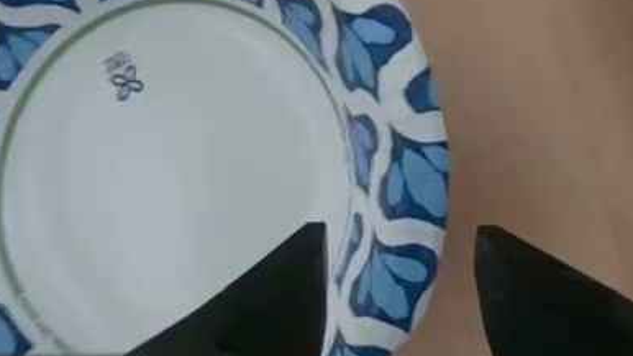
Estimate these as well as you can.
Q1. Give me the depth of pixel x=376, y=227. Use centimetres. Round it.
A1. 13

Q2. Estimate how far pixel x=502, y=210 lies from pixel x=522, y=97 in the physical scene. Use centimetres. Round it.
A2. 4

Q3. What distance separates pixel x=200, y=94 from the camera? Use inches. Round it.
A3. 7

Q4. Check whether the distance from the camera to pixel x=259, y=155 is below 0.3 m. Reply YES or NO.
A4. YES

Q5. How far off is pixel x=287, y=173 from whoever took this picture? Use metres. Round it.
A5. 0.17

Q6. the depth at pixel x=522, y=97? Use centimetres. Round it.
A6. 16

